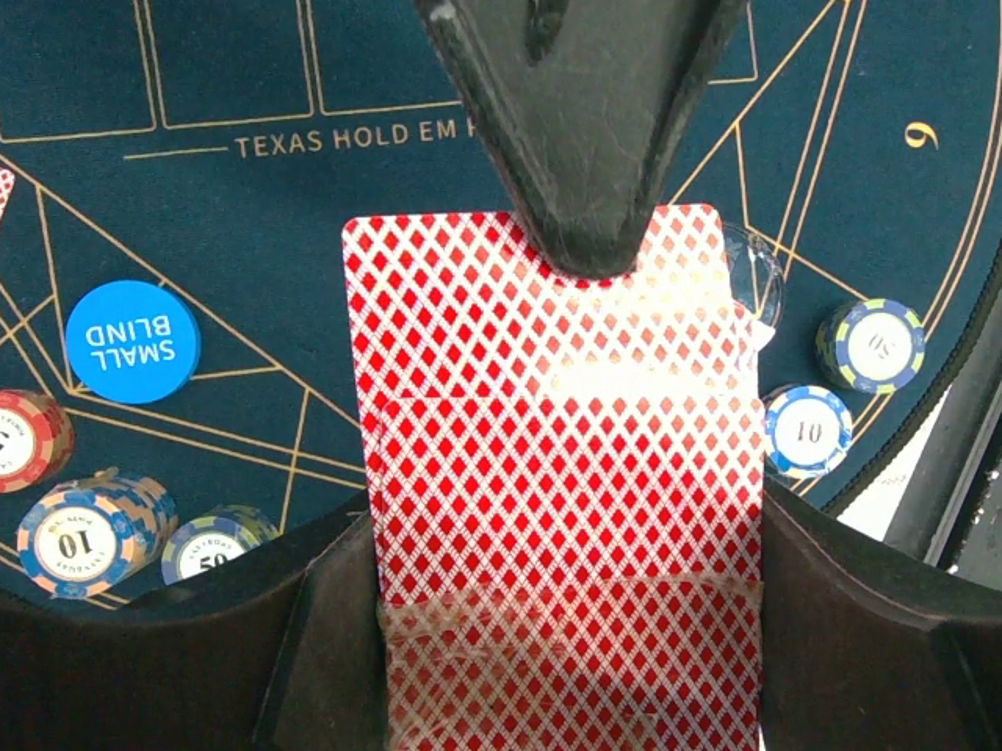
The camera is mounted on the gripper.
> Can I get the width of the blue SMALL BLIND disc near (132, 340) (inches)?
2.0in
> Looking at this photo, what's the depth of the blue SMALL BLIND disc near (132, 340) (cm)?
27.0cm
